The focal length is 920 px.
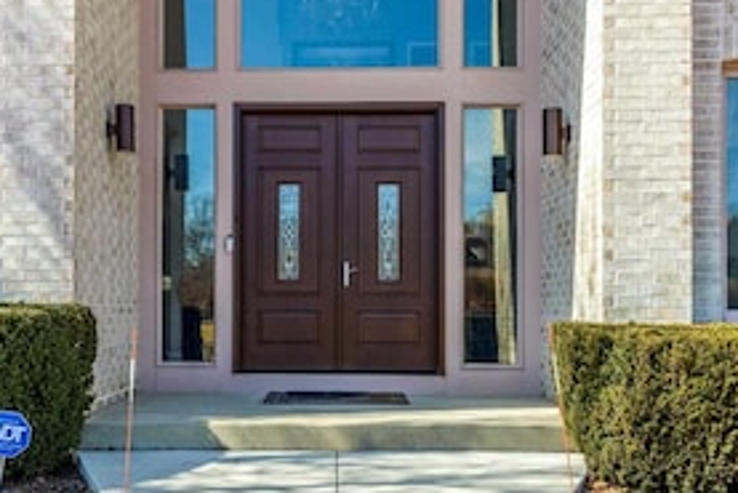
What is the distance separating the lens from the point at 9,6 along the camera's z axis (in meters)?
6.83

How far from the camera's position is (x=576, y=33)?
7.42 metres

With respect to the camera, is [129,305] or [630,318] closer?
[630,318]

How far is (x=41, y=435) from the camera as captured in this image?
582 cm

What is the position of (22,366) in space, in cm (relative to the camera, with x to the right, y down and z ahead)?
(-219, 76, 570)

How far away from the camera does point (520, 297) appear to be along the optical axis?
27.5 feet

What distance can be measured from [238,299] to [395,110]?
89.5 inches

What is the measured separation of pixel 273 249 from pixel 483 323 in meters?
2.05

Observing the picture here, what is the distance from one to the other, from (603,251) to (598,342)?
3.54 feet

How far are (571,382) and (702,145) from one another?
2328mm

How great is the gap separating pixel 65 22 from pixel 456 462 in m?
4.29

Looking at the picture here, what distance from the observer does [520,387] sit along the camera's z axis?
8.31 meters

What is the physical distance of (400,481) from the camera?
18.8 ft

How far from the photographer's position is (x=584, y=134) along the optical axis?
7.18 m

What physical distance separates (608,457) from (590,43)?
317 centimetres

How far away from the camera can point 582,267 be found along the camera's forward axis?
7.16 meters

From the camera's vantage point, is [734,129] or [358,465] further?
[734,129]

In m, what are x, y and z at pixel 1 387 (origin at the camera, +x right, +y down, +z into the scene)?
(-2.28, 0.87, 5.57)

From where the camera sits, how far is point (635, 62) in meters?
6.84

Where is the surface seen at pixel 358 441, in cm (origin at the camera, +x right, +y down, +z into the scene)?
(-8, 137, 646)

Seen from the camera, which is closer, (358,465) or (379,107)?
(358,465)
